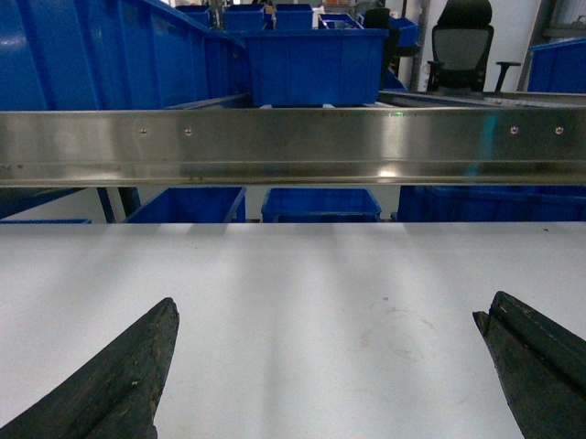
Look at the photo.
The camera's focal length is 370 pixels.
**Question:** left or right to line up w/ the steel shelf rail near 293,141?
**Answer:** left

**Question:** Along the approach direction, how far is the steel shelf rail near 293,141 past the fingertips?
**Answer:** 0.390 meters

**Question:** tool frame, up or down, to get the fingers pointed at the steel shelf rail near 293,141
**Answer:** down

